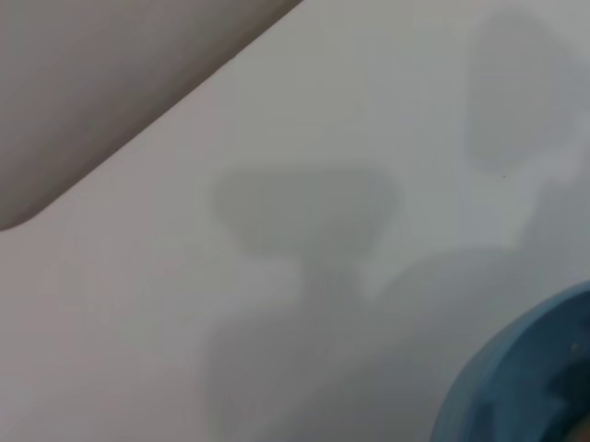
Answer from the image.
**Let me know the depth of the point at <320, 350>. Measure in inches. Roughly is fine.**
12 in, roughly.

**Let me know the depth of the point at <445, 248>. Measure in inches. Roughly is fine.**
12 in, roughly.

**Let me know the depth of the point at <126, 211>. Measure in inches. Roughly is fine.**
13 in, roughly.

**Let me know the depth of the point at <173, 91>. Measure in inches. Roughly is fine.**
16 in, roughly.

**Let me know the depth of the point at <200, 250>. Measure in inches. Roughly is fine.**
13 in, roughly.

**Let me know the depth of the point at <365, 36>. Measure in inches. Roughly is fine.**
14 in, roughly.

